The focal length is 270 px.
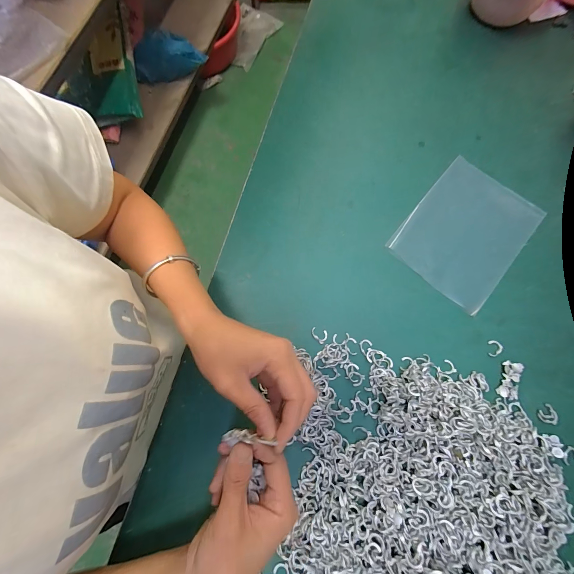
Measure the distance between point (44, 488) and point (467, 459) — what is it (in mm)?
369

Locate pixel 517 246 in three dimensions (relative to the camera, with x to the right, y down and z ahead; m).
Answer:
(0.324, -0.057, 0.383)

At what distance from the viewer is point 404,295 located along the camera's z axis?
1.189 feet

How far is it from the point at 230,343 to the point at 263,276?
0.17m

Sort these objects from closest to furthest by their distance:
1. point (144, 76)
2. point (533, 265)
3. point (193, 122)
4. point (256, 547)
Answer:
point (256, 547), point (533, 265), point (144, 76), point (193, 122)

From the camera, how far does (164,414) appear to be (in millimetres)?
323

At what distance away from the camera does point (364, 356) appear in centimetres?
34.2

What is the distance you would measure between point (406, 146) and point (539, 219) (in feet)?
0.71

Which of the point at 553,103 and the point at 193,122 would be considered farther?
the point at 193,122

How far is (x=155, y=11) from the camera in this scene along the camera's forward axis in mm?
1210

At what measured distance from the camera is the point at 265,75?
1.30 metres

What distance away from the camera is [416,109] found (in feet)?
1.42

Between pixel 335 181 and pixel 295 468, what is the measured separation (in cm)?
38.2

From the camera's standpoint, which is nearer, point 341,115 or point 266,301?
point 266,301

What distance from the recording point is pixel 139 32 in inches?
43.85

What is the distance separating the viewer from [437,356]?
0.35 metres

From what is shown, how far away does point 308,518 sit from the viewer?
29.0cm

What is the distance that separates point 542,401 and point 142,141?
4.177ft

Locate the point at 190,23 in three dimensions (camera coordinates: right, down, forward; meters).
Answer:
(-0.385, -1.056, 1.090)

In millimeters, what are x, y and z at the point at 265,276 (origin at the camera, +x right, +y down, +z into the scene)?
(-30, -14, 367)

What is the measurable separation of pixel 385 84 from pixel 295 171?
207 mm

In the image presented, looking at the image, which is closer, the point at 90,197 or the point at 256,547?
the point at 256,547

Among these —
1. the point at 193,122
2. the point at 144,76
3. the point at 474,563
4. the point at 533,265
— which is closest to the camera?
the point at 474,563
